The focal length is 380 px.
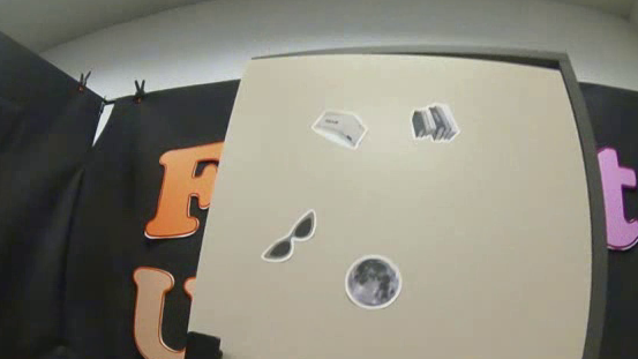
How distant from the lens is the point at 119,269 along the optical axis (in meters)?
0.97

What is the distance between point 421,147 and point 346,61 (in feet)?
0.56

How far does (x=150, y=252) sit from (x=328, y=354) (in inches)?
32.32

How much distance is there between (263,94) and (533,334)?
43.8 centimetres

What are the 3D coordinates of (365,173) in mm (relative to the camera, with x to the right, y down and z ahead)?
(49, -8, 392)

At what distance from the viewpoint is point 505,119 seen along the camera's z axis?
37.5 cm

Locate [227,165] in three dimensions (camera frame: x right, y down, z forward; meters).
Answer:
(-0.107, -0.020, 0.429)

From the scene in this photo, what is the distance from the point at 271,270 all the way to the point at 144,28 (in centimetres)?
236.5

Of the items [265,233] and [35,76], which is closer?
[265,233]

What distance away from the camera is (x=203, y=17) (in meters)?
2.01

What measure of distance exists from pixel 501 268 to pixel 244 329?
26.7cm

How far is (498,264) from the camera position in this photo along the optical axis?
12.24 inches

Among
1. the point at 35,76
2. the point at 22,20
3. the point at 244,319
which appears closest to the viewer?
the point at 244,319

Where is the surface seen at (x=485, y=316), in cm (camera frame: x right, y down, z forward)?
(15.5, 13.6, 29.3)

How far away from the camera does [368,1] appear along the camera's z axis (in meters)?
1.96

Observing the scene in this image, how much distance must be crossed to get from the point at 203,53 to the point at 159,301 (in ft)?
4.97

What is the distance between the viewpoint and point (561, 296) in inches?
10.96

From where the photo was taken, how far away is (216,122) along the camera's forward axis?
44.30 inches

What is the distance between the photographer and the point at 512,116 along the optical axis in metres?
0.38

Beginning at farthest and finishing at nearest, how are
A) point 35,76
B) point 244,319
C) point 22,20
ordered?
point 22,20 > point 35,76 > point 244,319

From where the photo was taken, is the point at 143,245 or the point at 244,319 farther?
the point at 143,245

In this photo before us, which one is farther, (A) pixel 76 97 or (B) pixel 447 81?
(A) pixel 76 97

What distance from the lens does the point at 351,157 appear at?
1.327 ft
